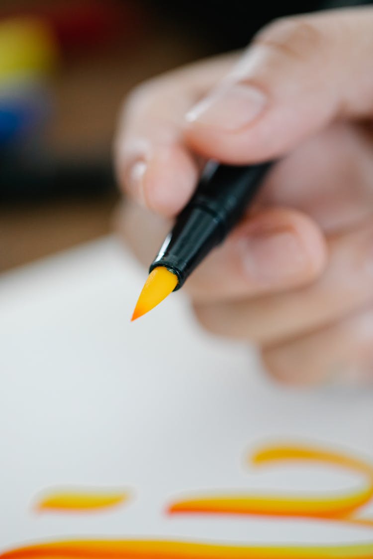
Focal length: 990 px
The curved brush stroke @ <81, 500> — real length in centimeters? ~1.7 centimeters.
How wide is the curved brush stroke @ <81, 500> where the fingers would close on it in centimeters? ~0.4 centimeters.
What depth would a depth sensor at the camera report for the curved brush stroke @ <81, 500> in centimeters? ~18.1 centimeters.
